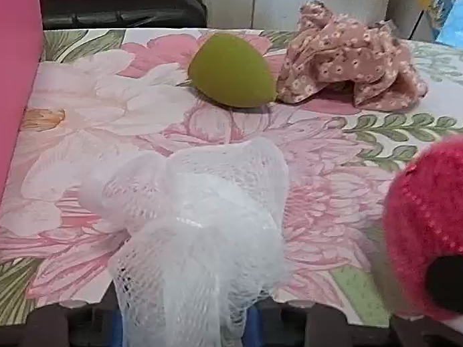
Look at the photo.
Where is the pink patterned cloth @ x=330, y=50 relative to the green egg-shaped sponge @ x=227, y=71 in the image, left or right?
Right
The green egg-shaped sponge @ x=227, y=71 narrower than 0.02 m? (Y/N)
N
